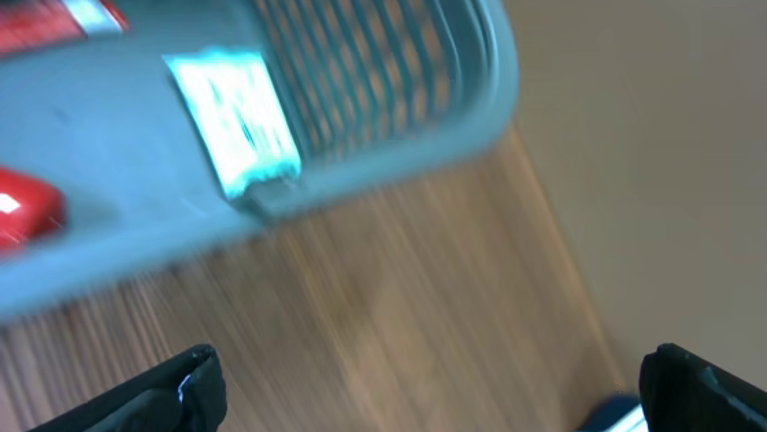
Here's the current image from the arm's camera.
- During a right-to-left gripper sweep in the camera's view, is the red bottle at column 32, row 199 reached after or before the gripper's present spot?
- after
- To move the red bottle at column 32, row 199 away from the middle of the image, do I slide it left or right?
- left
